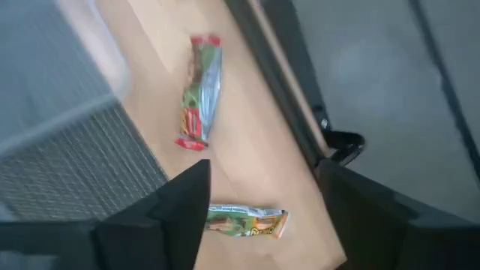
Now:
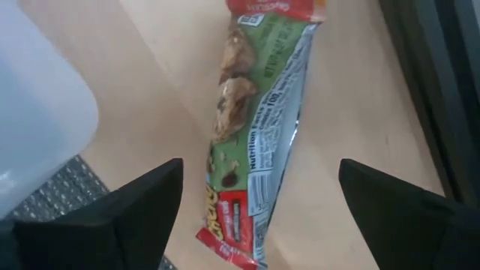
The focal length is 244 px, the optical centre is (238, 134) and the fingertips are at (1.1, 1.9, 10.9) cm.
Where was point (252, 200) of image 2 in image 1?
[201, 113]
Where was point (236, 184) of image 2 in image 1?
[194, 105]
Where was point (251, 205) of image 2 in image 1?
[200, 115]
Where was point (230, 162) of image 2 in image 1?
[192, 97]
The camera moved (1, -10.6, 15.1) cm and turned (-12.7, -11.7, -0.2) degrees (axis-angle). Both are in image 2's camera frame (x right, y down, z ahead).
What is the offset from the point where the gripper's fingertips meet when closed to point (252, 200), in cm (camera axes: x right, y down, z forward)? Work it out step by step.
In image 1: (201, 113)
Lens distortion: small
Corrected for the turn = (201, 113) rotated by (12.7, 11.7, 0.2) degrees = (251, 57)
Disparity in y = 57 - 200 = -143 px
Pixels from centre = 57 - 134 = -77 px
Depth = (focal length * move down - pixels from centre * move ahead) / disparity = (244 * (-10.6) - (-77) * 15.1) / (-143) = (-2586.4 - (-1162.7)) / (-143) = -1423.7 / (-143) = 10.0 cm
Right of the camera = (x - centre x) * depth / focal length = (252 - 238) * 10.0 / 244 = 0.6 cm
Down from the camera = (y - centre y) * depth / focal length = (200 - 134) * 10.0 / 244 = 2.7 cm
Offset = (right, down, depth) - fingertips = (0.6, 2.7, 10.0) - (1.1, 1.9, 10.9) = (-0.5, 0.8, -0.9) cm
If I closed now, would that point be between the fingertips? yes
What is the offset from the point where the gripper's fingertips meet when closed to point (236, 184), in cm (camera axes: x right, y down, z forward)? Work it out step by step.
In image 1: (194, 105)
Lens distortion: small
Corrected for the turn = (194, 105) rotated by (12.7, 11.7, 0.2) degrees = (244, 48)
Disparity in y = 48 - 184 = -136 px
Pixels from centre = 48 - 134 = -86 px
Depth = (focal length * move down - pixels from centre * move ahead) / disparity = (244 * (-10.6) - (-86) * 15.1) / (-136) = (-2586.4 - (-1298.6)) / (-136) = -1287.8 / (-136) = 9.5 cm
Right of the camera = (x - centre x) * depth / focal length = (236 - 238) * 9.5 / 244 = -0.1 cm
Down from the camera = (y - centre y) * depth / focal length = (184 - 134) * 9.5 / 244 = 1.9 cm
Offset = (right, down, depth) - fingertips = (-0.1, 1.9, 9.5) - (1.1, 1.9, 10.9) = (-1.2, 0.0, -1.4) cm
If I closed now, would that point be between the fingertips? yes
